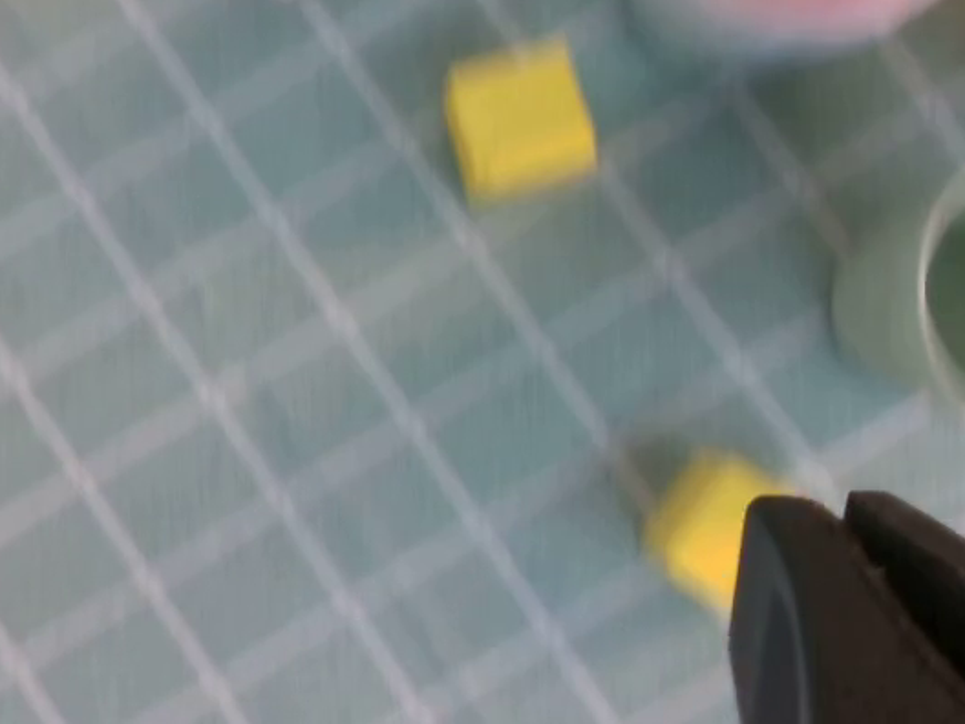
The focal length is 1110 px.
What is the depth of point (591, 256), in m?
0.355
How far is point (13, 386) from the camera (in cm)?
35.5
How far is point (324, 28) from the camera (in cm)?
36.4
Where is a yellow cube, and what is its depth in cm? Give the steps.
Position in the image: (519, 121)
Endpoints: (451, 137), (584, 102)
Size in pixels = √((584 − 451)² + (137 − 102)²) = 138 px
True size ≈ 4.0 cm
Depth = focal length × true size / size in pixels = 1110 × 4.0 / 138 = 32.2 cm
